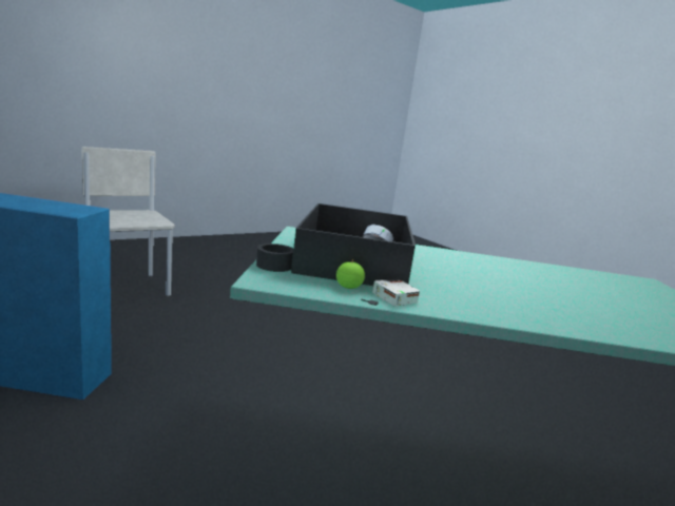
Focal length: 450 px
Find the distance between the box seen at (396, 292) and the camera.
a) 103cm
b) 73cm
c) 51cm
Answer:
a
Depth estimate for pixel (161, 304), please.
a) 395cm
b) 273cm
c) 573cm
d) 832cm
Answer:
b
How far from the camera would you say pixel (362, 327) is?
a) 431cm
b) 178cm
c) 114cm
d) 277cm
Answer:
d
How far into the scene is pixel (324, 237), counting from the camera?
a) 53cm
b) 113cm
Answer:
b
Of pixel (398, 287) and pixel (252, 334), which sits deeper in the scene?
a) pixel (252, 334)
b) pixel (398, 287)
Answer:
a
